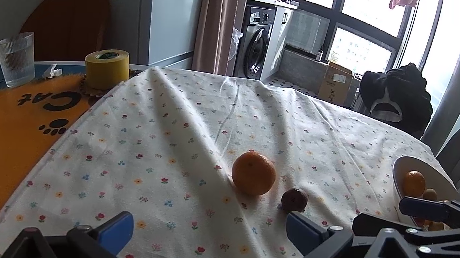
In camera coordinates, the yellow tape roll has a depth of 35.4 cm.
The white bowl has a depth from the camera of 27.4 cm.
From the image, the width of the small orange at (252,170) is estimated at 4.3 cm.
